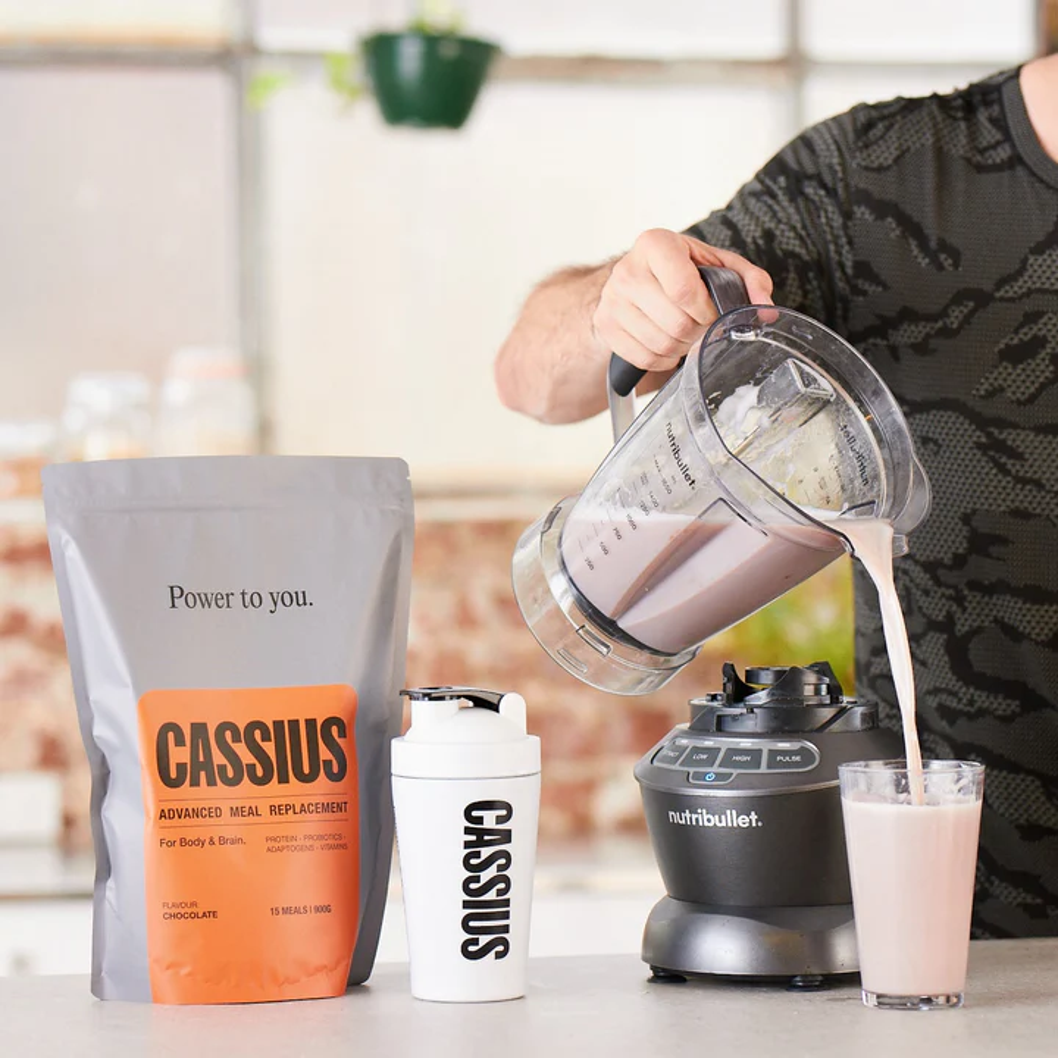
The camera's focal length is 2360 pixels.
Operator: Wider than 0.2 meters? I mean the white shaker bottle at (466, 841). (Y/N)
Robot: N
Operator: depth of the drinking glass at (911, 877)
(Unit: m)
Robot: Its depth is about 1.348 meters.
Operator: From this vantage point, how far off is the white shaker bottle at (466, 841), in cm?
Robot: I'd estimate 137.1 centimeters.
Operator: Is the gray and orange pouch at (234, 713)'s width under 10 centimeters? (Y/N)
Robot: N
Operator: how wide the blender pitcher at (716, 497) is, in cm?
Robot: 17.9 centimeters
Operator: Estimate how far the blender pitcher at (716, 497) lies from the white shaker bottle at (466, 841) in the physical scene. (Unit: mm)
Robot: I get 249 millimeters.
